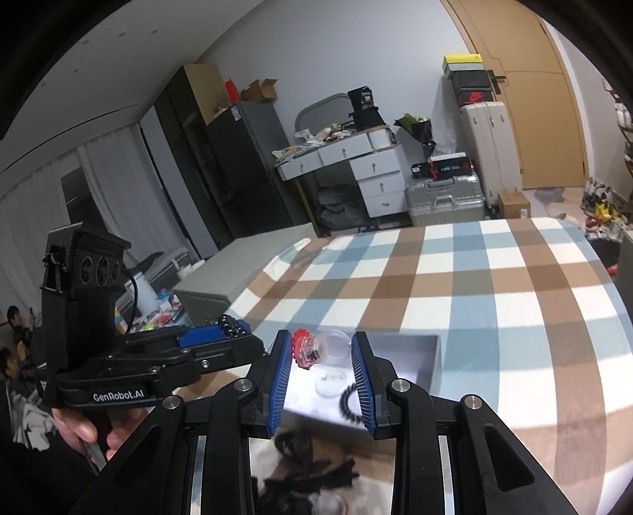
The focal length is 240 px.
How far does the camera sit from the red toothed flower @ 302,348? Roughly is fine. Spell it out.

five inches

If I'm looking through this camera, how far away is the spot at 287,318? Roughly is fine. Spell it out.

seventeen inches

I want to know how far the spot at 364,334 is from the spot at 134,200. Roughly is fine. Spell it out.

one hundred forty-seven inches

